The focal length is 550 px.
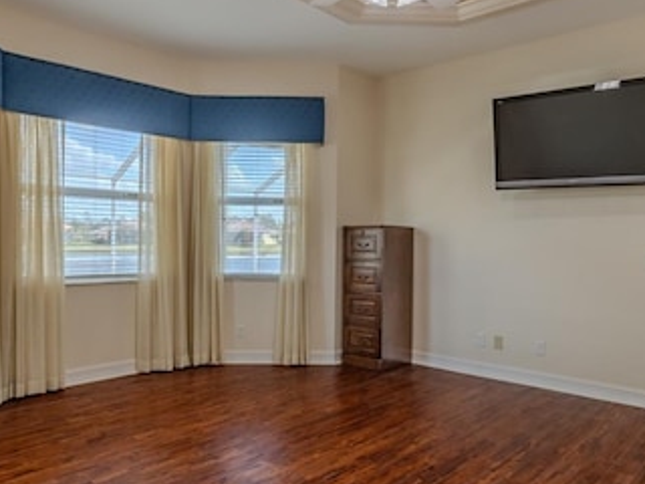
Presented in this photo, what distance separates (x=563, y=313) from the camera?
470 centimetres

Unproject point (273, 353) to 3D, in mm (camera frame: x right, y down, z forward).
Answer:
(-502, 1115, 5383)

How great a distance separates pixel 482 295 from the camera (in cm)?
518

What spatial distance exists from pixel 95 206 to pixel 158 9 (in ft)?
5.75

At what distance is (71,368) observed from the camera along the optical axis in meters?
4.54

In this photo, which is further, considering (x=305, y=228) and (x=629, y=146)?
(x=305, y=228)

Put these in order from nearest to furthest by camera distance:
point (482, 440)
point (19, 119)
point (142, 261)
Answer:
1. point (482, 440)
2. point (19, 119)
3. point (142, 261)

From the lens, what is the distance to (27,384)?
163 inches

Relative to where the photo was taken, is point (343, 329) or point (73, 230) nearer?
point (73, 230)

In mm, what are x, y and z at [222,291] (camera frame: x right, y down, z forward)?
(-983, 487, 5283)

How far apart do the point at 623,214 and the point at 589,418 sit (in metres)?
1.60

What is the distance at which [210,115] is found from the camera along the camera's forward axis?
5.26 m

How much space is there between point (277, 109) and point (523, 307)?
2.92 m

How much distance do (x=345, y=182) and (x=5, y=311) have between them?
3.22 m

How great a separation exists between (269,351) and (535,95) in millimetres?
3349

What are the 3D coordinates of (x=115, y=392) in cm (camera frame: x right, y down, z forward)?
(-169, 122, 436)

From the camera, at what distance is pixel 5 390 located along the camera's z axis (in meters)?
4.03

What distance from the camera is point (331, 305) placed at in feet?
18.0

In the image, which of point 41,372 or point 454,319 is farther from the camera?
point 454,319

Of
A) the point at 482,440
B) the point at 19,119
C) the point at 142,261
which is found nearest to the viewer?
the point at 482,440

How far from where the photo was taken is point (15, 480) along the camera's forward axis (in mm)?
2773

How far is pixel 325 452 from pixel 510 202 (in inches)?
115

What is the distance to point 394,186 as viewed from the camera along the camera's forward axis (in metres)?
5.83
